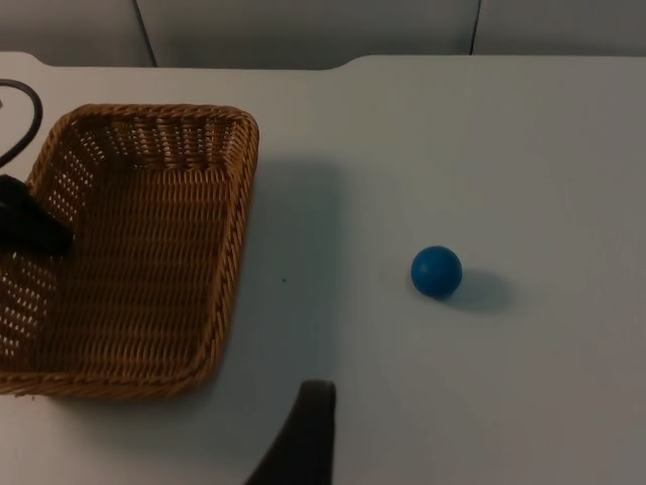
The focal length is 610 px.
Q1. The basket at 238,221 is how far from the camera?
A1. about 503 millimetres

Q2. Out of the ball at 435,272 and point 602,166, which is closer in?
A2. the ball at 435,272

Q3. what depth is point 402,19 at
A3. about 704 millimetres

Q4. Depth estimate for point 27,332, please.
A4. about 505 millimetres

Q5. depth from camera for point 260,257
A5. about 559 millimetres

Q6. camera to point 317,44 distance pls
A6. about 738 millimetres

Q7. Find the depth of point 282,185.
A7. about 609 millimetres

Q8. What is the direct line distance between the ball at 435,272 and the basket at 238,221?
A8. about 166 millimetres

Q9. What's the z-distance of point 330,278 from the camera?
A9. about 541 millimetres

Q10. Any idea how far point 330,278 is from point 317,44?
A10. about 337 millimetres

